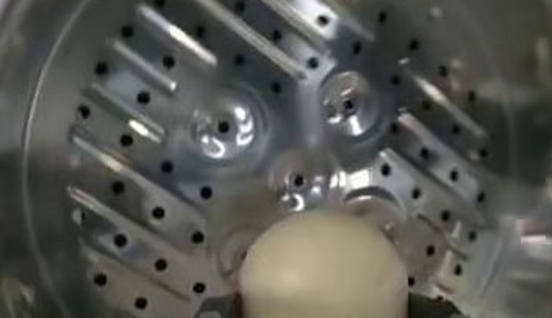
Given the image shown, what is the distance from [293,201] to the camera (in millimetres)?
281

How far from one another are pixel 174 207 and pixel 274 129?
0.219ft

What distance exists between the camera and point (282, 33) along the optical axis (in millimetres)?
275

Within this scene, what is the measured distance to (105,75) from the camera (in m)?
0.257

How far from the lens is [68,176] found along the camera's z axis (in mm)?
255

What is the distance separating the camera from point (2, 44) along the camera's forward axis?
0.205 metres

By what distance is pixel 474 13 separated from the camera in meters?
0.293

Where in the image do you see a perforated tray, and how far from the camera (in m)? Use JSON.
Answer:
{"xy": [185, 129], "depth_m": 0.268}

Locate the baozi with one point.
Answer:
[319,278]

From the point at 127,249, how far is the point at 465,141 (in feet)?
0.665

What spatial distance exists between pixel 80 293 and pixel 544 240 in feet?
0.817

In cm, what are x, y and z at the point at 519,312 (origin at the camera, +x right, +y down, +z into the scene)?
(13.4, 8.4, 27.0)

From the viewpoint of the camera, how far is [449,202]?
0.304m

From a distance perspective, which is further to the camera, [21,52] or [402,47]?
[402,47]

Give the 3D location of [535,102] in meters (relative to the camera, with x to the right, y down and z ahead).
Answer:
(0.148, -0.032, 0.285)

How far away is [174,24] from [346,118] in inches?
4.05

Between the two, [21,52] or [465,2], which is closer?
[21,52]

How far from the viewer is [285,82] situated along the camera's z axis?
0.277 m
